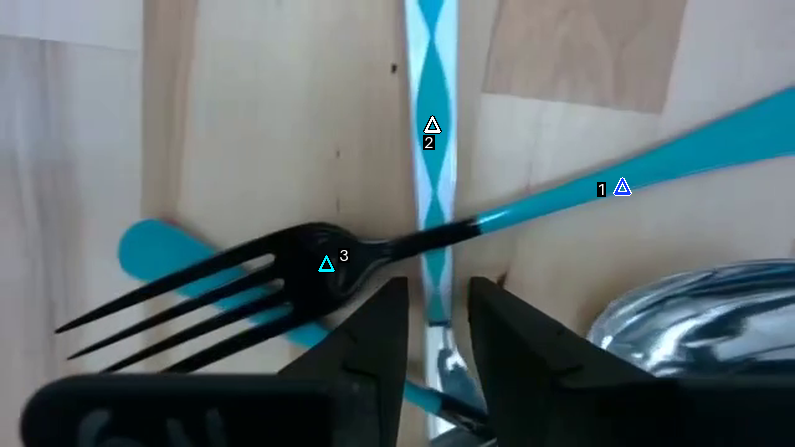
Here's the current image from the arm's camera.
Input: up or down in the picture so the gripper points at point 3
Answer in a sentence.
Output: For pointing at point 3, the required shift in the wrist image is up.
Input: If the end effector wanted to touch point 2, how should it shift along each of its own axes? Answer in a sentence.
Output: Relative to the gripper's fingertips, point 2 is positioned 0.4 cm left, 4.4 cm up and 0.4 cm forward.
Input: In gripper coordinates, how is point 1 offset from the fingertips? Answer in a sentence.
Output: Getting the fingertips onto point 1 requires moving 4.3 cm right, 3.0 cm up and 0.0 cm back.
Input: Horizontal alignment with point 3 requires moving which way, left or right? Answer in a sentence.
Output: To center on point 3, the arm must translate left.
